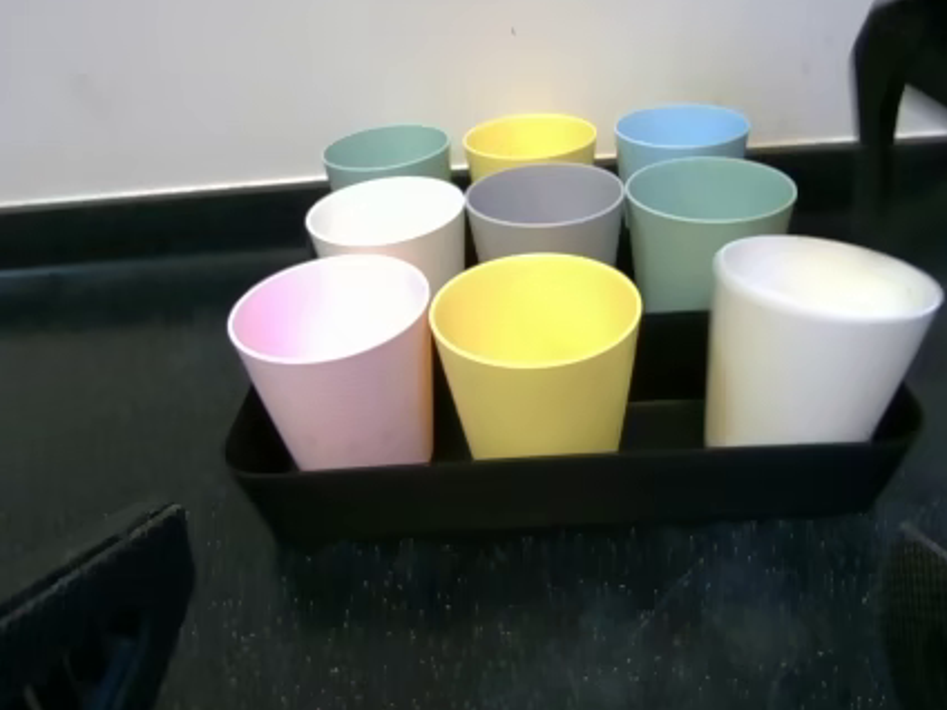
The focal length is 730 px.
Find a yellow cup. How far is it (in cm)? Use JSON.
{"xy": [534, 313], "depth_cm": 34.7}
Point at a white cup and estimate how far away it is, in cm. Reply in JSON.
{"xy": [807, 336], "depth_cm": 26.5}
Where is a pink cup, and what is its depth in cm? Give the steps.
Position in the image: (345, 387)
Edges: (245, 363), (430, 360)
Size in pixels = sqrt((430 - 245)^2 + (363 - 360)^2) = 185 px
Real size: about 7.4 cm
Distance = focal length * real size / size in pixels = 730 * 7.4 / 185 = 29.2 cm
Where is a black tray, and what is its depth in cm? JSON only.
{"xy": [668, 481], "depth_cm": 29.8}
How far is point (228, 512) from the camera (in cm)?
34.3
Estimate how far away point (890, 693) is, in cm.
24.7
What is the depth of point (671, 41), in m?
0.528
